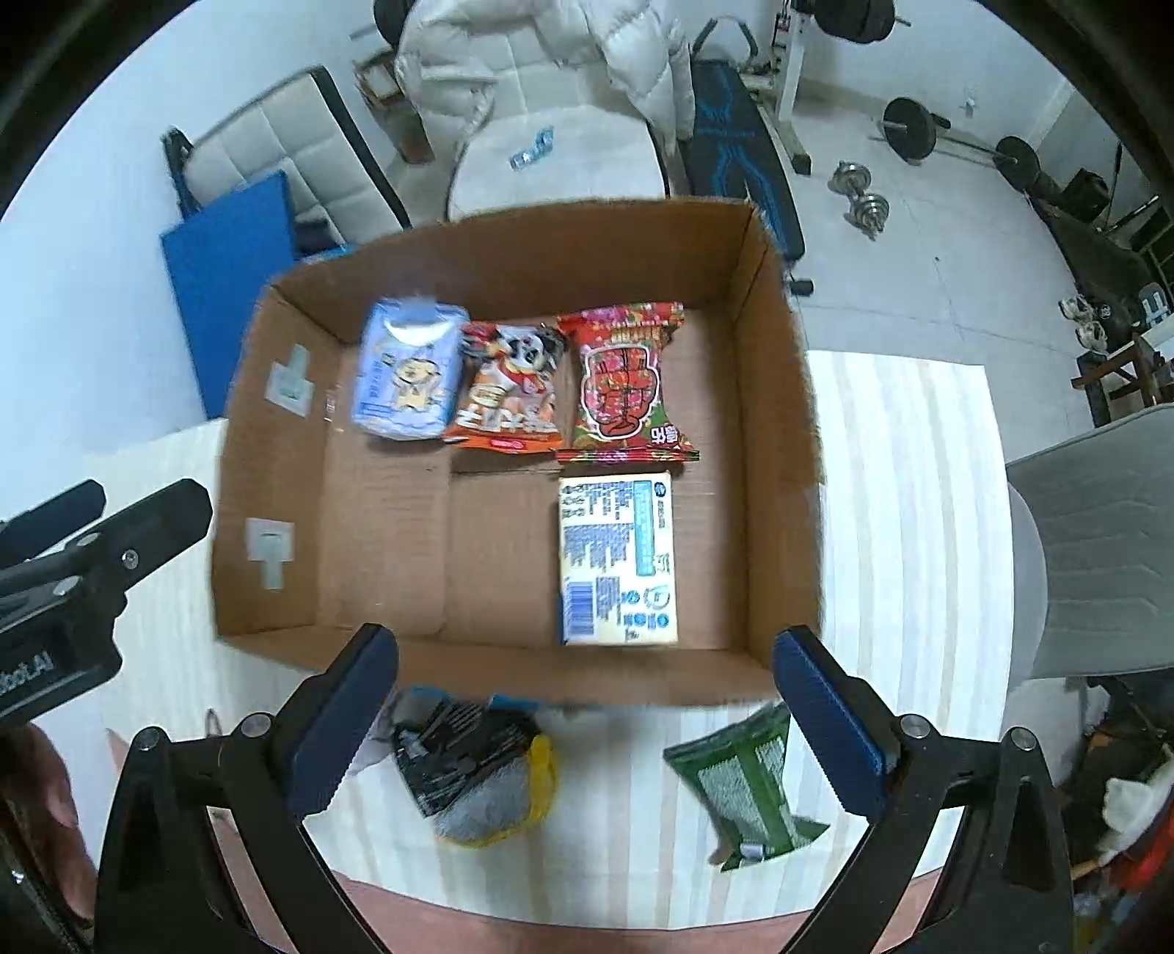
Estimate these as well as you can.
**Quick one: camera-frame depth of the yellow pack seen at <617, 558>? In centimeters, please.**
23.4 centimeters

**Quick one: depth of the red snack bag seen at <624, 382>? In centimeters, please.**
26.3 centimeters

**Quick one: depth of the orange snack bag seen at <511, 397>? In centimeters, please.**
26.7 centimeters

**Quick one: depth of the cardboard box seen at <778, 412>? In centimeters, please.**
21.3 centimeters

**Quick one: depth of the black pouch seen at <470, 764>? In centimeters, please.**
25.9 centimeters

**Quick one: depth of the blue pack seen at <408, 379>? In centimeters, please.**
28.5 centimeters

